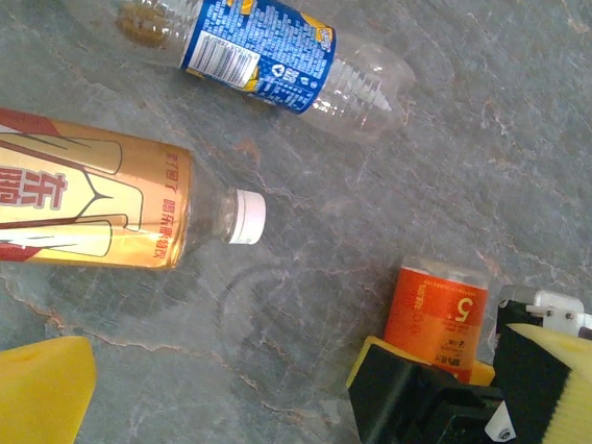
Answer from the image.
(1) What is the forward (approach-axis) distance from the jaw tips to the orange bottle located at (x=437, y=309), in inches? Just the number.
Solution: 5.4
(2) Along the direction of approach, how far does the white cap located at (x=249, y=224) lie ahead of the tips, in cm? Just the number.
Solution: 12.2
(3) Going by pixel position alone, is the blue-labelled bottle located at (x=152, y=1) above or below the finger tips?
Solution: Above.
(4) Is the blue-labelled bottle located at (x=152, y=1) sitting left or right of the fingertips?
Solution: left
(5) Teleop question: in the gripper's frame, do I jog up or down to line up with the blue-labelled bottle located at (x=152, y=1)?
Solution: up
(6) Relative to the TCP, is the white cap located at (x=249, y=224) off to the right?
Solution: No.
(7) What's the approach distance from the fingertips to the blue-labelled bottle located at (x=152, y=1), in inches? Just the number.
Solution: 6.2
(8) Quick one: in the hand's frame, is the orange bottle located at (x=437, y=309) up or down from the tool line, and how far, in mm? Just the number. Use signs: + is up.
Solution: -109
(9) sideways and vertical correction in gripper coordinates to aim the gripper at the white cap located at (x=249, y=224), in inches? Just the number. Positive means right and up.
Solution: [-0.9, -1.5]
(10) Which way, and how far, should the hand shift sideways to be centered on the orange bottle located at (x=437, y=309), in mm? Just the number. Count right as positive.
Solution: 93
